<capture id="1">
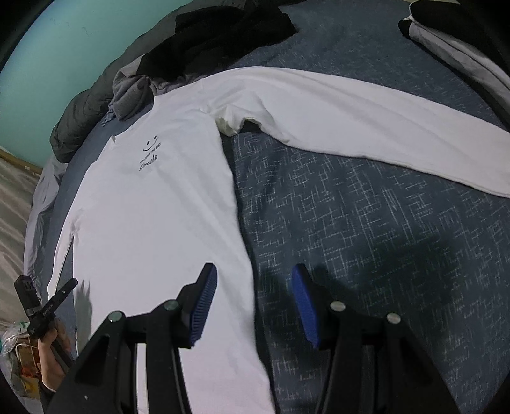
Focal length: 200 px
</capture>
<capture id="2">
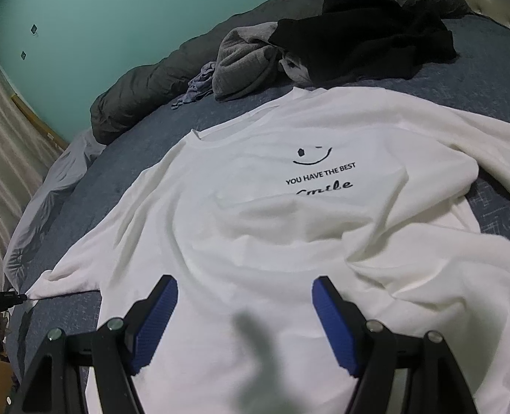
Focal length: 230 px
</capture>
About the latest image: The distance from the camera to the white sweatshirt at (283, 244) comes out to 0.177 meters.
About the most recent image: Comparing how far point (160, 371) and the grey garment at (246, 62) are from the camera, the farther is the grey garment at (246, 62).
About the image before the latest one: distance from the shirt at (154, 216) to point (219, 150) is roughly 0.126 meters
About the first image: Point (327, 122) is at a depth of 0.186 meters.
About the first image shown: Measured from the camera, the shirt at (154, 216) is 0.242 meters away.
